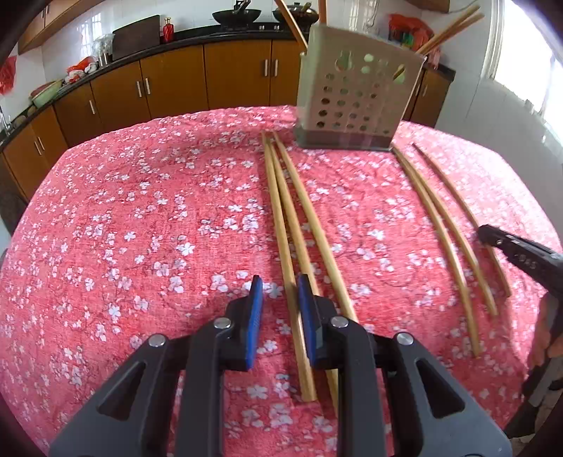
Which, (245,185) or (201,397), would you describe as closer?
(201,397)

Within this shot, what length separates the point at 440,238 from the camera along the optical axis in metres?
0.16

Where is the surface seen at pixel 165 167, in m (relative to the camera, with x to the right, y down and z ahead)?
(-0.121, -0.065, 0.199)

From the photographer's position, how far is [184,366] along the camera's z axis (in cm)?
6.4

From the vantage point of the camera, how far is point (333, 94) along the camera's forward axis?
180 mm

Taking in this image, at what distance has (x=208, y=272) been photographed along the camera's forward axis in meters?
0.13

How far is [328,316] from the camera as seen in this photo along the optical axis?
3.29 inches

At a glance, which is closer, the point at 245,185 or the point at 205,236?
the point at 205,236

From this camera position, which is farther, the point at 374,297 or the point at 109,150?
the point at 109,150

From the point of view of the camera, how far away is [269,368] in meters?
0.10

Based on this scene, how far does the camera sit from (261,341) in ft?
0.36

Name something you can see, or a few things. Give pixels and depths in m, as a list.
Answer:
- perforated grey utensil holder [352, 102]: 0.189 m
- red floral cloth [140, 229]: 0.148 m

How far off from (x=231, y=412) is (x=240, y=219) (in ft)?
0.43

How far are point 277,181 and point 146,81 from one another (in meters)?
1.26

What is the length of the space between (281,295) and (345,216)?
0.09 m

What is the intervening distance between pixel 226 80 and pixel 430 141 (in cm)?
112.2

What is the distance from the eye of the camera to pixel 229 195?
176mm

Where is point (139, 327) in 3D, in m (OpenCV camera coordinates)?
(-0.088, 0.061, 0.103)
